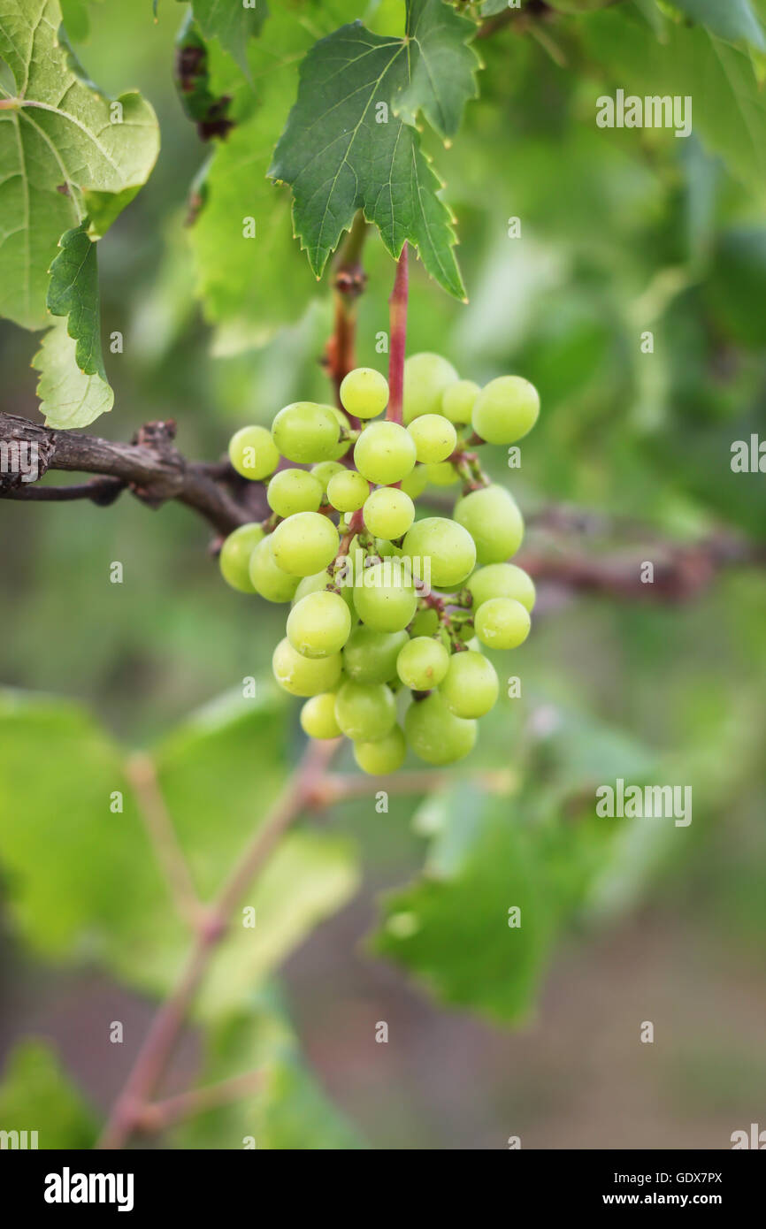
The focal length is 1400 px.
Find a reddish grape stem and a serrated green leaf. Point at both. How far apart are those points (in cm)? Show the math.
Reddish grape stem: at (397, 337), depth ≈ 34.7 cm
Serrated green leaf: at (78, 298), depth ≈ 33.6 cm
Difference in the image plane ≈ 7.7 cm
Depth difference = 34.7 − 33.6 = 1.1 cm
Straight-line distance = √(difference in the image plane² + depth difference²) = √(7.7² + 1.1²) = 7.8 cm
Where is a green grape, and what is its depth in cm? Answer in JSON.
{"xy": [491, 522], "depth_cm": 35.8}
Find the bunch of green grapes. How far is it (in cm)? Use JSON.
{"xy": [390, 557], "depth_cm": 34.6}
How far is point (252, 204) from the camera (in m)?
0.444
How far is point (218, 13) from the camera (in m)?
0.349
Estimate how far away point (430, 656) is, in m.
0.333
